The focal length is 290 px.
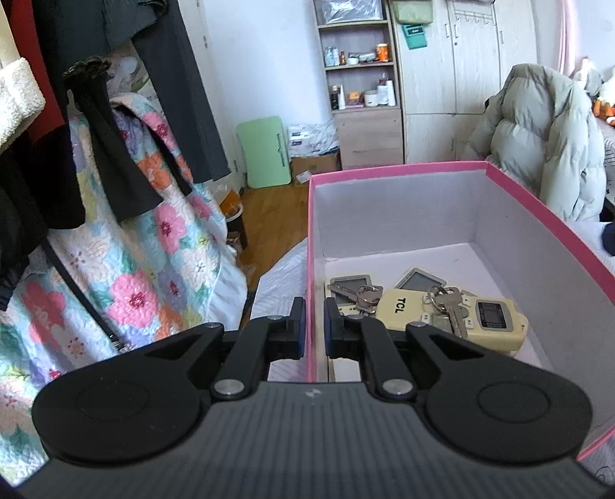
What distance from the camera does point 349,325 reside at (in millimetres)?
97

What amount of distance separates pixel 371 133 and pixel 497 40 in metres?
1.215

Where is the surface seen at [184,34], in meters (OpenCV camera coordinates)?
(-0.367, -0.601, 0.619)

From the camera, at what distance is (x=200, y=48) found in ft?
5.460

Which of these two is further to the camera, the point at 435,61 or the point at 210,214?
the point at 435,61

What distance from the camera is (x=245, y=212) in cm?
210.8

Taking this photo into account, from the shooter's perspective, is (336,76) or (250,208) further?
(250,208)

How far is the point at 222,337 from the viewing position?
3.35 inches

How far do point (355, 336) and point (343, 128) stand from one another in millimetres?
1965

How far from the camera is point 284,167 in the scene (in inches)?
92.85

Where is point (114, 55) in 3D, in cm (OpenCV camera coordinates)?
(-57.4, -54.4, 55.9)

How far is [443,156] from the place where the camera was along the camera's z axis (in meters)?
1.865

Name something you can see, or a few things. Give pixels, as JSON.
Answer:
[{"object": "pink box", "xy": [400, 167]}]

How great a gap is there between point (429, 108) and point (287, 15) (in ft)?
4.035

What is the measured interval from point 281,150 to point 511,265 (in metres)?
2.221

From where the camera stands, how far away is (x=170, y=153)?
2.801 ft

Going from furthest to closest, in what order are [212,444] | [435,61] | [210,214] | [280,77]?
[280,77]
[435,61]
[210,214]
[212,444]

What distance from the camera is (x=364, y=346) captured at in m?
0.078
